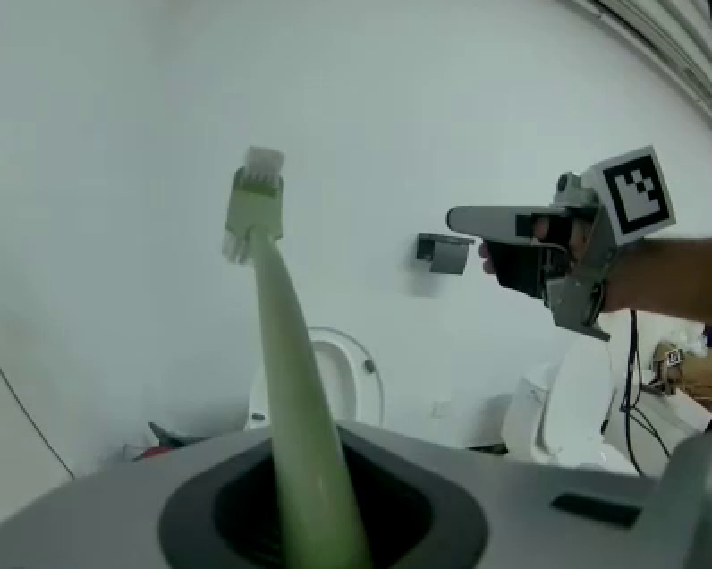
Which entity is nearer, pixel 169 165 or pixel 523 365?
pixel 169 165

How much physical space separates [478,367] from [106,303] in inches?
57.19

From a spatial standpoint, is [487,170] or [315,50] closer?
[315,50]

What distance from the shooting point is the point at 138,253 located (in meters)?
0.754

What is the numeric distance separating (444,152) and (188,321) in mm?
1179

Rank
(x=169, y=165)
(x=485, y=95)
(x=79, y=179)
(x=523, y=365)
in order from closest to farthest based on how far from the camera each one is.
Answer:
(x=79, y=179) < (x=169, y=165) < (x=485, y=95) < (x=523, y=365)

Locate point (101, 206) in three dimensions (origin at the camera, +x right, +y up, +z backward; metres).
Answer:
(-0.711, 0.233, -0.547)

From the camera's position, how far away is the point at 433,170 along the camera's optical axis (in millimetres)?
974

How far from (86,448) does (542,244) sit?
103.5 centimetres

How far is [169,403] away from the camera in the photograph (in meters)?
0.950

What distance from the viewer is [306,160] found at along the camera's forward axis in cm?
89.6

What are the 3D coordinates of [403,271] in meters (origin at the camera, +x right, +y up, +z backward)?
(0.180, 0.051, -1.030)

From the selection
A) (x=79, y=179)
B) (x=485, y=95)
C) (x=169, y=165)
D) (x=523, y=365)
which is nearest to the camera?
(x=79, y=179)

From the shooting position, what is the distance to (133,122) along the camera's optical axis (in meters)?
0.631

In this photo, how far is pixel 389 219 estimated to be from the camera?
98.3 cm

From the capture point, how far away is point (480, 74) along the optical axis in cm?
92.9

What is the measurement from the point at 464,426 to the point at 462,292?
2.263 feet

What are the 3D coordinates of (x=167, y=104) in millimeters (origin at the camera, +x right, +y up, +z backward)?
(-676, 691, -749)

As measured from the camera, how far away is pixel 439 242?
93.2cm

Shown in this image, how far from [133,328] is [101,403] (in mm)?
283

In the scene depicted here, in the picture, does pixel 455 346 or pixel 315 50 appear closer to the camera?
pixel 315 50

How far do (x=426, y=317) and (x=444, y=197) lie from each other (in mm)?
469

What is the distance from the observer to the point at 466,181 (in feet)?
3.282
